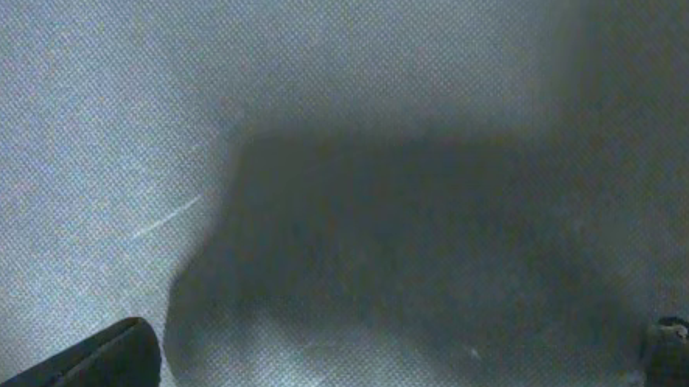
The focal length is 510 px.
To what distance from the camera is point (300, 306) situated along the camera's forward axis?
10.7cm

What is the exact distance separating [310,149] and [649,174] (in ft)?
0.228

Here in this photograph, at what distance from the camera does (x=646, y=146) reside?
0.096m

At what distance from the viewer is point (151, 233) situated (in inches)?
4.44

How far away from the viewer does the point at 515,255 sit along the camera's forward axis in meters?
0.100

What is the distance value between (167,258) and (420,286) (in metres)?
0.054

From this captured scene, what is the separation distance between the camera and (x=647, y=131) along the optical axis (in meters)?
0.095

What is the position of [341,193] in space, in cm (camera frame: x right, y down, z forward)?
(0.0, 0.0, 10.6)

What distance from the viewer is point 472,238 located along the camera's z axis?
10.2cm

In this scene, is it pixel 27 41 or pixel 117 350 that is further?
pixel 27 41

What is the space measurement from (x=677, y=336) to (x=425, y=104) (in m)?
0.062

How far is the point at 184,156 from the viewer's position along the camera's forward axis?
11.1 centimetres

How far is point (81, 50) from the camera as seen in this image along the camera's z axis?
0.114 metres

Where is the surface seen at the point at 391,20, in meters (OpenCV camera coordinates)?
(0.010, -0.036, 0.104)

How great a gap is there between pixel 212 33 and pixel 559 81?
0.241ft

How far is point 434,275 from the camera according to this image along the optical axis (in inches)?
4.05

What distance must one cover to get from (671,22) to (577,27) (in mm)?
19

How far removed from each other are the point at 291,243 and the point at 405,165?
0.094 feet

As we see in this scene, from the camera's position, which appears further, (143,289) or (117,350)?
(143,289)

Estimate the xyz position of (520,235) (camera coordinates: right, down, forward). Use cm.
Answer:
(3.6, 0.9, 10.0)
